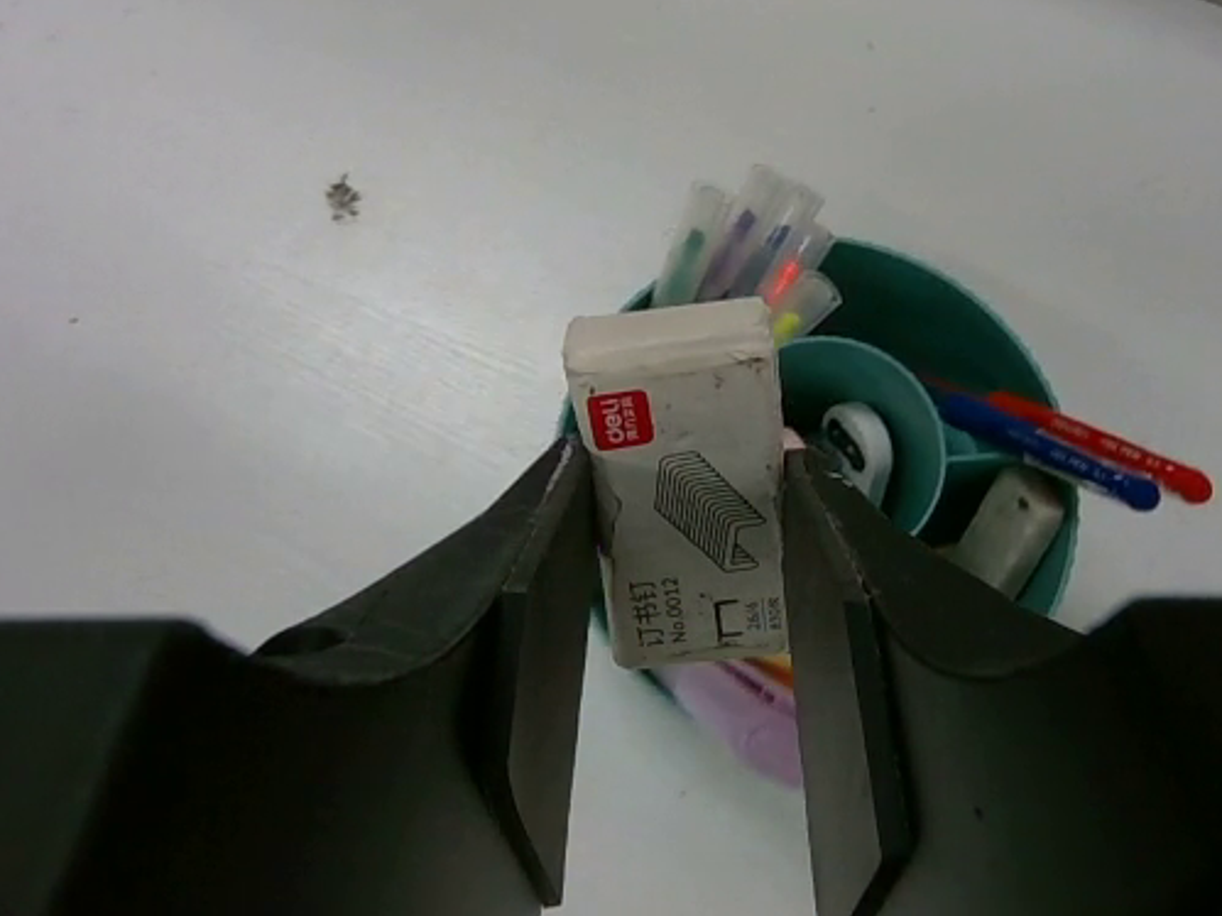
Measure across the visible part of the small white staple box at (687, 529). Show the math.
Actual span ≈ 5.5 cm
Opposite edges: (664, 310), (701, 660)
Span in the image = sqrt((701 - 664)^2 + (660 - 310)^2) = 352 px
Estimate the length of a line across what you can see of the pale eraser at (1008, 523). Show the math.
Actual span ≈ 2.1 cm
Opposite edges: (980, 505), (1046, 548)
Span in the image = sqrt((1046 - 980)^2 + (548 - 505)^2) = 79 px
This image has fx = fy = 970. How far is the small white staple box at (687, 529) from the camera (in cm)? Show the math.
Distance from the camera = focal length * actual span / span in the image = 970 * 5.5 / 352 = 15.2 cm
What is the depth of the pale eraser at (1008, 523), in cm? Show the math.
Distance from the camera = focal length * actual span / span in the image = 970 * 2.1 / 79 = 25.8 cm
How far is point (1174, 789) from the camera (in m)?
0.03
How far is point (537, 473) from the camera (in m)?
0.13
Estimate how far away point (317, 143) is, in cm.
41.8
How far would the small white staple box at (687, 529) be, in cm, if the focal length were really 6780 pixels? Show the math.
Distance from the camera = focal length * actual span / span in the image = 6780 * 5.5 / 352 = 105.9 cm
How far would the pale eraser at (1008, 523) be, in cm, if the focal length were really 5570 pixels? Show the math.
Distance from the camera = focal length * actual span / span in the image = 5570 * 2.1 / 79 = 148.1 cm
